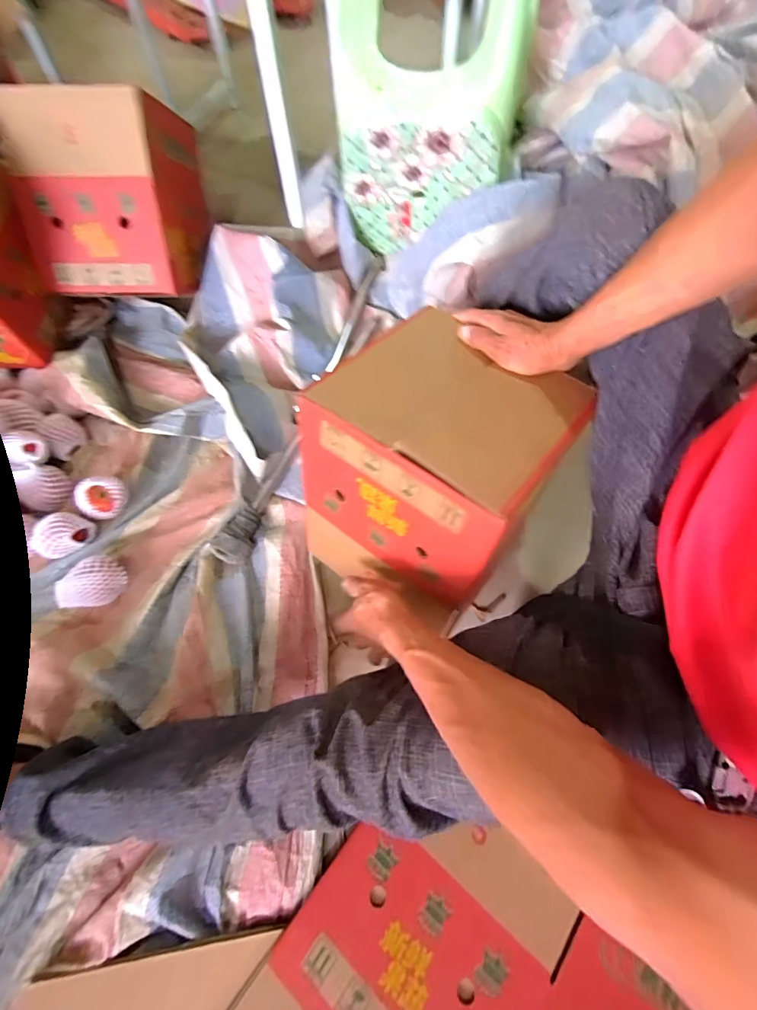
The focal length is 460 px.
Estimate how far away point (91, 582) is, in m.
0.652
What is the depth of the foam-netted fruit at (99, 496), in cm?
75.2
